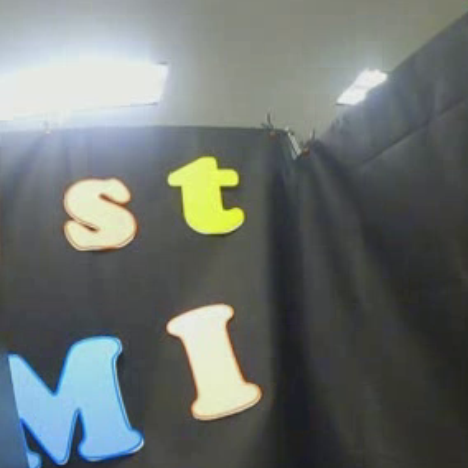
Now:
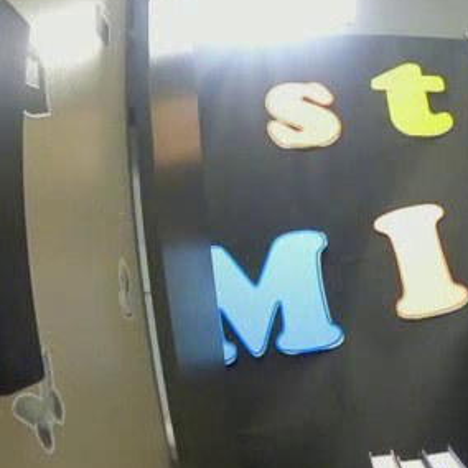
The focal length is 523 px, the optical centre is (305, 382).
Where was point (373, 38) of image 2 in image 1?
[172, 129]
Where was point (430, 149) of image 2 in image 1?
[222, 246]
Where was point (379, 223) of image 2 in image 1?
[172, 325]
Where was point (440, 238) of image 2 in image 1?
[231, 337]
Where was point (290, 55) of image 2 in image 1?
[92, 147]
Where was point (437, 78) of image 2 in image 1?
[232, 172]
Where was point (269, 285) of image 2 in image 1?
[68, 393]
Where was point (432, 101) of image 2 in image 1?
[225, 196]
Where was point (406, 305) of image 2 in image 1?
[200, 407]
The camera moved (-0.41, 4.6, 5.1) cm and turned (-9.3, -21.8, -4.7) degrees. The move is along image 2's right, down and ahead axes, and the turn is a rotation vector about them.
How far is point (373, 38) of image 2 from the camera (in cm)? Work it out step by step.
Match in image 1: (172, 129)
Lens distortion: too large to triangulate
Depth ≈ 106.0 cm
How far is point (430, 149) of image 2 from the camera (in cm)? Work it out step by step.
Match in image 1: (222, 246)
Lens distortion: too large to triangulate
Depth ≈ 102.4 cm
